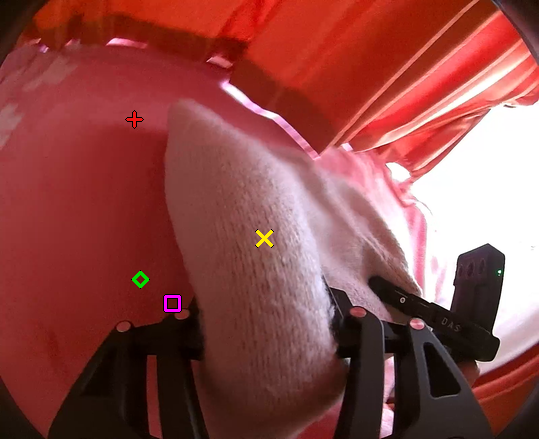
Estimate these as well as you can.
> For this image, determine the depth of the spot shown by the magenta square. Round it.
6in
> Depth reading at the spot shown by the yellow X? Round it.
3in
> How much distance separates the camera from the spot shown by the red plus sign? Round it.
8in
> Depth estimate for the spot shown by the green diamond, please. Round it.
6in
